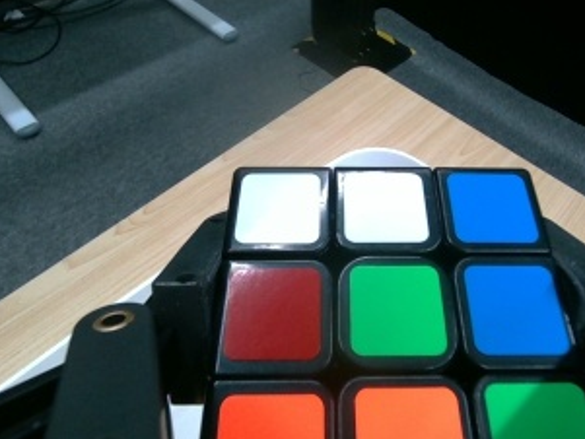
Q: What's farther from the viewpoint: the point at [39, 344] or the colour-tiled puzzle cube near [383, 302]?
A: point at [39, 344]
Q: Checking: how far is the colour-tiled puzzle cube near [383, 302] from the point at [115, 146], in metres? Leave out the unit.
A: 1.375
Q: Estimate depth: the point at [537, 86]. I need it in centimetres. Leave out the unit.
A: 135.9
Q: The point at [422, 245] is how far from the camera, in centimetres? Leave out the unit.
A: 8.0
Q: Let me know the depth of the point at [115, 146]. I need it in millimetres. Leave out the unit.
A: 1315
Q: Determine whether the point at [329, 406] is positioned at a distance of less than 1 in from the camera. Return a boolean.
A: false
